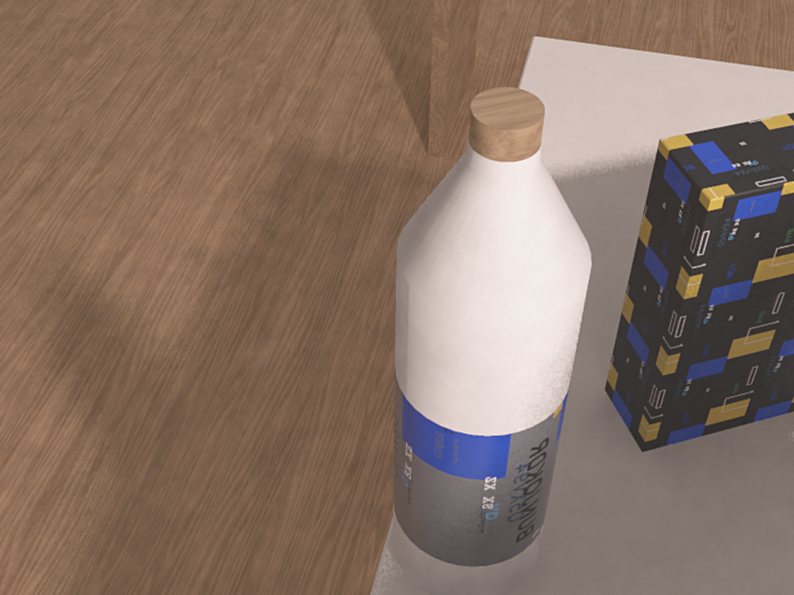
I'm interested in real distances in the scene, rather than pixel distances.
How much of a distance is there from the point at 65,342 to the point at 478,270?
170.6cm

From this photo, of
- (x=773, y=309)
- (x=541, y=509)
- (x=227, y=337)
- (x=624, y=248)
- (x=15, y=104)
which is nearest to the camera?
(x=541, y=509)

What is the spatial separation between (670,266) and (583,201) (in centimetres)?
27.7

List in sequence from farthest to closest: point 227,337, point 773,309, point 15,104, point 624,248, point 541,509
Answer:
point 15,104 > point 227,337 > point 624,248 > point 773,309 > point 541,509

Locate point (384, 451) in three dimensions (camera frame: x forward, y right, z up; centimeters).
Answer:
(186.7, -2.1, -26.1)

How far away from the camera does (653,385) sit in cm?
67.1

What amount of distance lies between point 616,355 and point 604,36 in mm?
2250

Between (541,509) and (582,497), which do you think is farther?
(582,497)

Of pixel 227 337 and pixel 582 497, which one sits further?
pixel 227 337

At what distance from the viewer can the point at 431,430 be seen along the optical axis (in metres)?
0.534

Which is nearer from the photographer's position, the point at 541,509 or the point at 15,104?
the point at 541,509

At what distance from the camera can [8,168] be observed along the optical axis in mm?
2405

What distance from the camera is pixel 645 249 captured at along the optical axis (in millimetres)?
643

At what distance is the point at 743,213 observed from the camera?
57.7 cm

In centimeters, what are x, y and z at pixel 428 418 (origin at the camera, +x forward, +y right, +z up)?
(52.9, 1.5, -5.8)

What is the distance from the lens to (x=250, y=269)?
2184mm

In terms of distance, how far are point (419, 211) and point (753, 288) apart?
236 millimetres

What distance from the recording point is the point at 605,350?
2.536 feet

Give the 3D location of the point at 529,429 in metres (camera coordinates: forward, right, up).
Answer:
(0.527, 0.063, -0.063)

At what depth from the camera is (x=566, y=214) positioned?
47.6 centimetres

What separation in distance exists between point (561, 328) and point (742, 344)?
0.221 metres

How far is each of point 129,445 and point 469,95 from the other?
4.007ft

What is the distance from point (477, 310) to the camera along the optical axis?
18.40 inches
